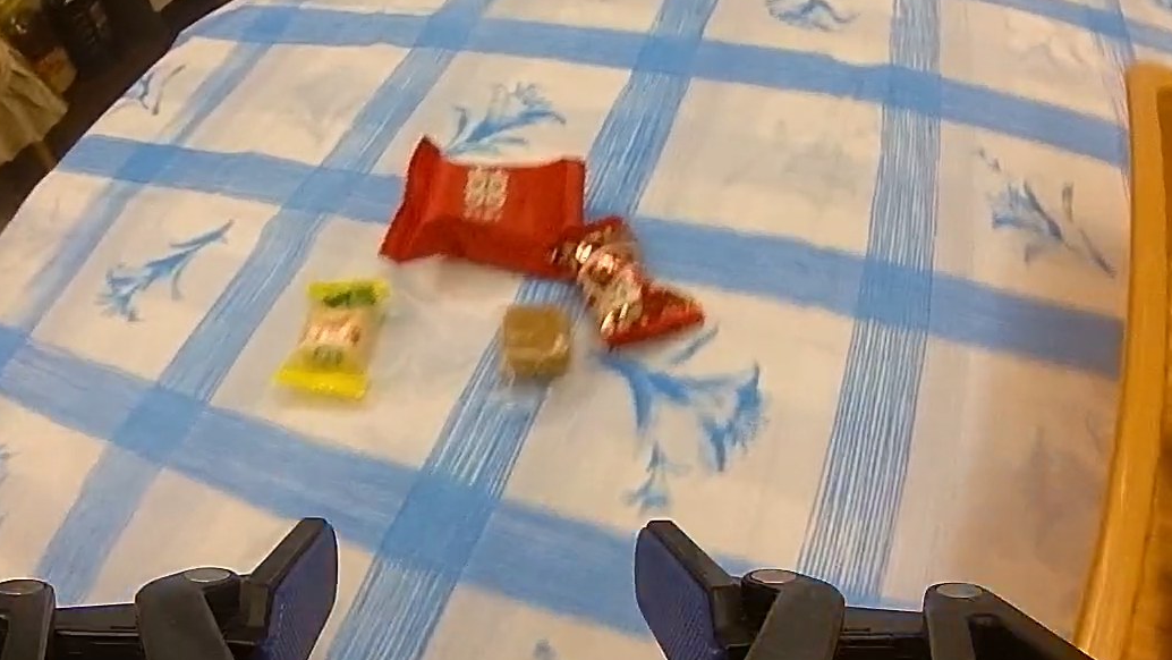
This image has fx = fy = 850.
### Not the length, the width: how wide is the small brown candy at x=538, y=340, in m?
0.023 m

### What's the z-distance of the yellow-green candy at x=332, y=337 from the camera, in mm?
282 mm

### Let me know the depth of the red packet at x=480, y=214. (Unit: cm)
28.6 cm

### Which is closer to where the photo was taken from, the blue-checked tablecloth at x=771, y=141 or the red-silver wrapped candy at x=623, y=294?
the red-silver wrapped candy

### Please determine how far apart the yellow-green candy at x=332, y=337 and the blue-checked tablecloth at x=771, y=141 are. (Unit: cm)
18.6 cm

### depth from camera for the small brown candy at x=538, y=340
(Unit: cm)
26.4 cm

